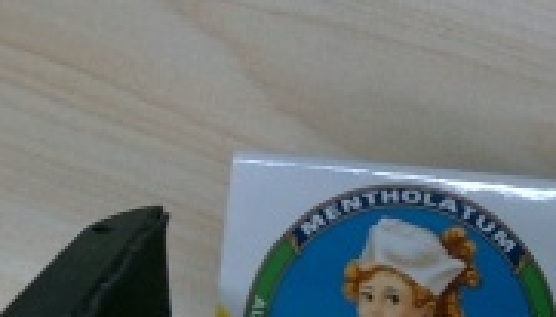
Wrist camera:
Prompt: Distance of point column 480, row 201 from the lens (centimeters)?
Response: 8.2 cm

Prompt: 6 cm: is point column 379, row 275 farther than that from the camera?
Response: yes

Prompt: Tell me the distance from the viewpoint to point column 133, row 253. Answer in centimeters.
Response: 8.4 cm

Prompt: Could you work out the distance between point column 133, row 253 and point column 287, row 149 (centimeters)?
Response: 6.9 cm

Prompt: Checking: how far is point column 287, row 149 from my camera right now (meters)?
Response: 0.149 m

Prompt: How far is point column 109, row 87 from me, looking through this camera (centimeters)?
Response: 15.4 cm

